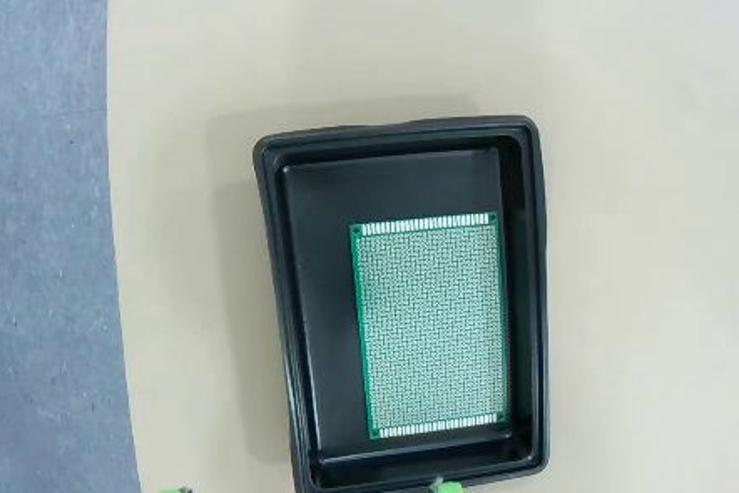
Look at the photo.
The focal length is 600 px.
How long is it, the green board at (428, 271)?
Approximately 11.9 cm.
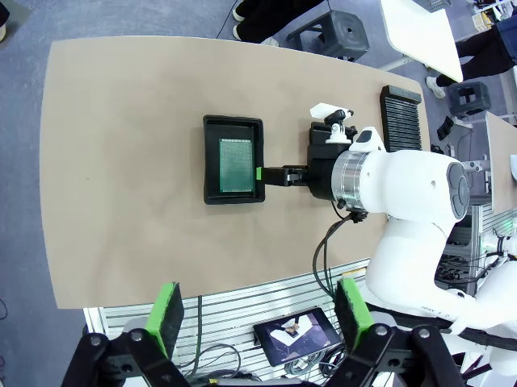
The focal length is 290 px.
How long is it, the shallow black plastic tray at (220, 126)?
Approximately 19.1 cm.
